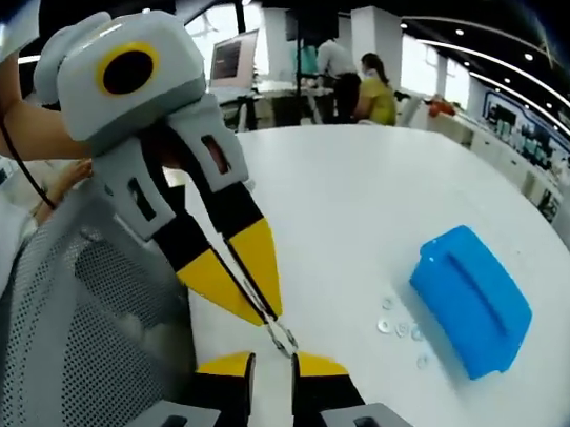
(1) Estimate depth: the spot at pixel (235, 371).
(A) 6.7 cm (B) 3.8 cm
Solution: A
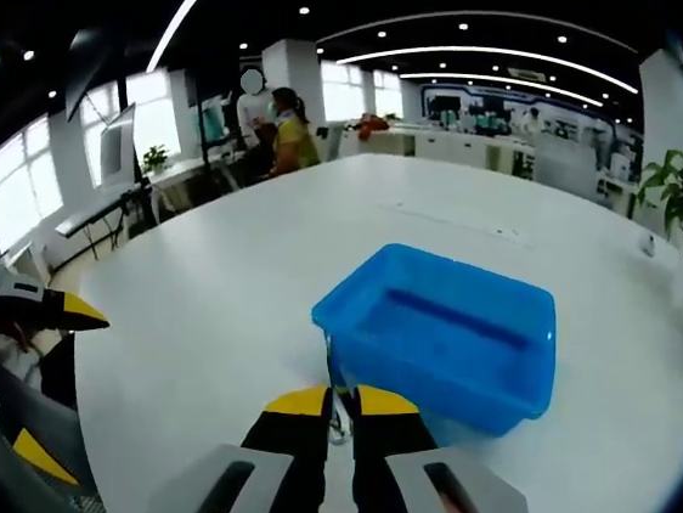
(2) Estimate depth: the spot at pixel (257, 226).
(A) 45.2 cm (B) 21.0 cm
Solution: A
